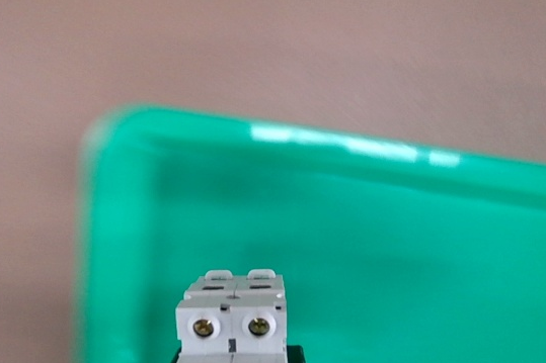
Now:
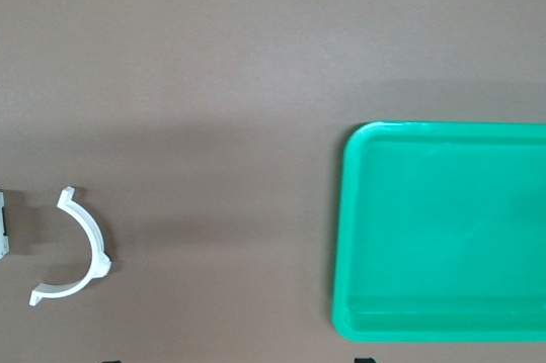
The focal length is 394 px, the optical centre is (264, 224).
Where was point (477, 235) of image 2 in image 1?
[364, 352]
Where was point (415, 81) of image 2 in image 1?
[249, 40]
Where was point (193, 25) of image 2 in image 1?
out of view
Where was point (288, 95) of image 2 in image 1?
[16, 42]
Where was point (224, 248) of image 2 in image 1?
out of view
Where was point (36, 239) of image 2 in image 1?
out of view
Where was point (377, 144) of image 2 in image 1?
[174, 152]
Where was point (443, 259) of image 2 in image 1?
out of view
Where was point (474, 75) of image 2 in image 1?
[366, 41]
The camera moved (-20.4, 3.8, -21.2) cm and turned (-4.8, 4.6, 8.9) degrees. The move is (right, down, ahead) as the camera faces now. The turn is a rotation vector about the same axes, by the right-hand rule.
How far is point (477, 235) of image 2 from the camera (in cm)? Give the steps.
In image 1: (364, 352)
Lens distortion: small
With the camera's turn undone = (364, 352) rotated by (4.8, -4.6, -8.9) degrees = (345, 301)
Parallax in x = 345 - 477 = -132 px
Pixels from centre = 345 - 264 = 81 px
Depth = (focal length * move right - pixels from centre * move ahead) / parallax = (394 * (-20.4) - 81 * (-21.2)) / (-132) = (-8037.6 - (-1717.2)) / (-132) = -6320.4 / (-132) = 47.9 cm
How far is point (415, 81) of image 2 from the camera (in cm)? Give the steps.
In image 1: (249, 40)
Lens distortion: small
With the camera's turn undone = (249, 40) rotated by (4.8, -4.6, -8.9) degrees = (183, 4)
Parallax in x = 183 - 415 = -232 px
Pixels from centre = 183 - 264 = -81 px
Depth = (focal length * move right - pixels from centre * move ahead) / parallax = (394 * (-20.4) - (-81) * (-21.2)) / (-232) = (-8037.6 - 1717.2) / (-232) = -9754.8 / (-232) = 42.0 cm
